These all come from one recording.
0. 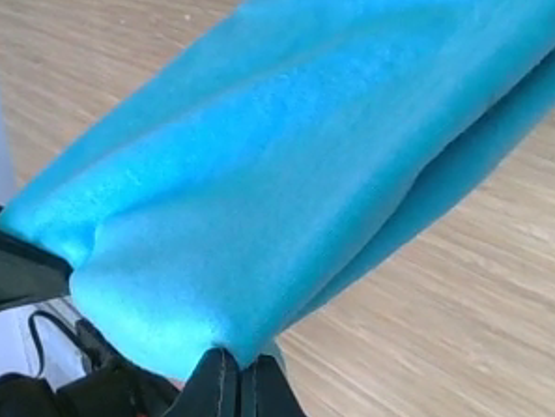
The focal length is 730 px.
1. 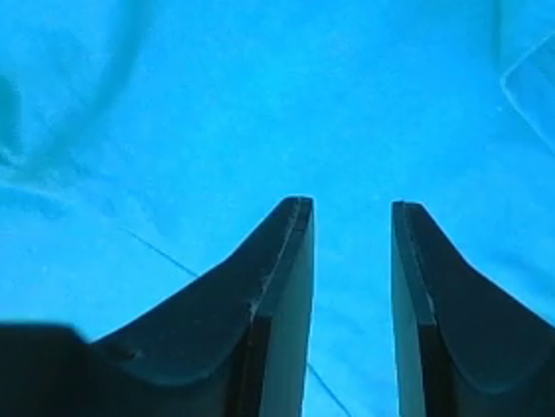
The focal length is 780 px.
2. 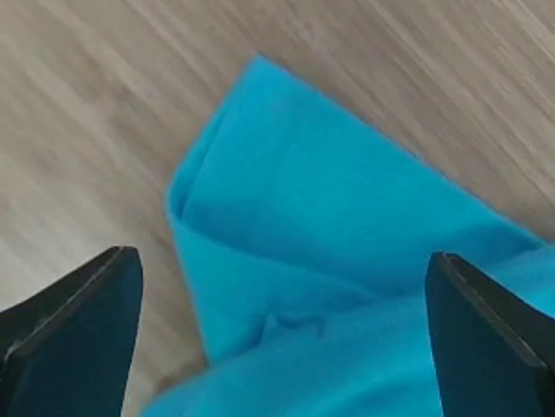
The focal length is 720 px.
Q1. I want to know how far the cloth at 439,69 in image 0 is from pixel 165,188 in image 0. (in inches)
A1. 3.5 inches

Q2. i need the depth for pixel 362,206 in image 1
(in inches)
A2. 9.6 inches

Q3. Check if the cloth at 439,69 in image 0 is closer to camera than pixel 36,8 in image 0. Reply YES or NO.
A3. YES

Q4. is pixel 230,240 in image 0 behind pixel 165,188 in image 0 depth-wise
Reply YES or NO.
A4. NO

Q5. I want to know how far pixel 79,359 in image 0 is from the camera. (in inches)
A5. 29.5 inches

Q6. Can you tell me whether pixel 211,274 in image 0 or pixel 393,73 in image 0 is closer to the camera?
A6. pixel 211,274 in image 0

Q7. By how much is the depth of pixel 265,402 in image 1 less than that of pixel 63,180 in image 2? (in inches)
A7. 4.7 inches

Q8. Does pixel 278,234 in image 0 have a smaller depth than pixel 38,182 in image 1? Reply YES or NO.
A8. YES

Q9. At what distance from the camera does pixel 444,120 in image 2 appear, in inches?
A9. 8.4 inches

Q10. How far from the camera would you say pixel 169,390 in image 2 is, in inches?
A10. 8.2 inches

